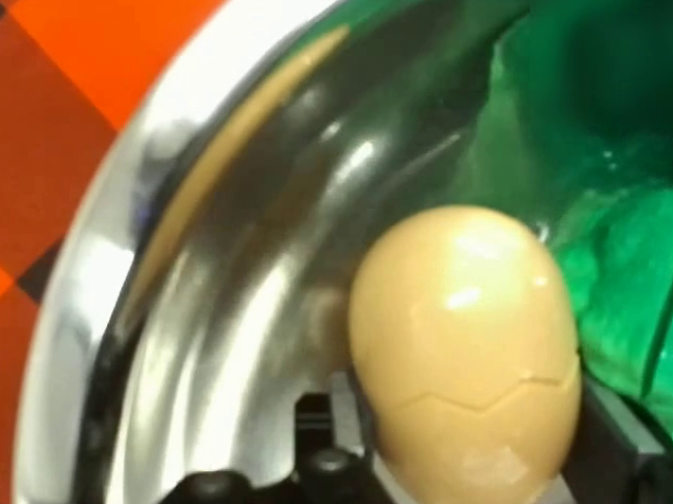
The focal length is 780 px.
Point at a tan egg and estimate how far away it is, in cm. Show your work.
Location: (464, 344)
Opposite edges: (363, 386), (577, 344)
Size in pixels = sqrt((577 - 363)**2 + (386 - 344)**2) = 218 px
Physical size ~ 4.0 cm
Distance = focal length * physical size / size in pixels = 780 * 4.0 / 218 = 14.3 cm
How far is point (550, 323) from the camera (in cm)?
13.8
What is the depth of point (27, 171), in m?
0.18
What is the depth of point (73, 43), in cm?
17.3
